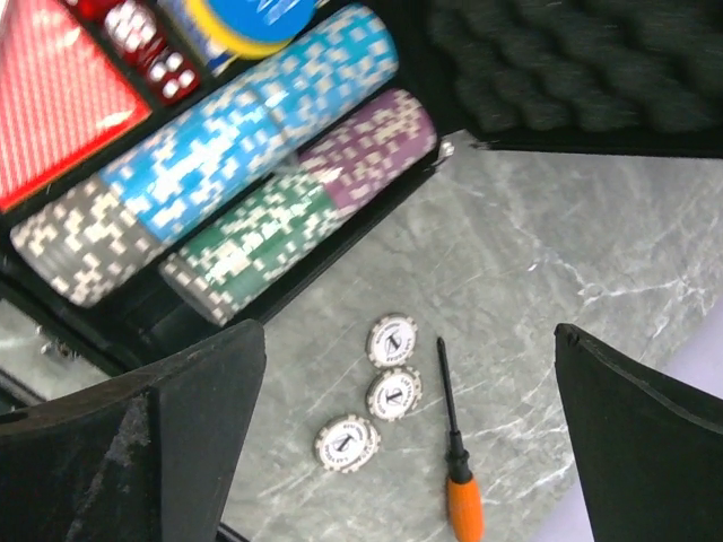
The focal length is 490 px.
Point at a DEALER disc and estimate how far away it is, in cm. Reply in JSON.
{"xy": [348, 437], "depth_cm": 32.7}
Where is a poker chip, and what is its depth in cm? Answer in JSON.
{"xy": [394, 392], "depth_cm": 33.9}
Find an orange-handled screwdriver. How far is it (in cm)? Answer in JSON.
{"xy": [464, 505], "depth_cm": 39.0}
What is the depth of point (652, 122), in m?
0.193
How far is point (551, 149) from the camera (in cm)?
23.5
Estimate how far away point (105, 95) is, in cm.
19.1
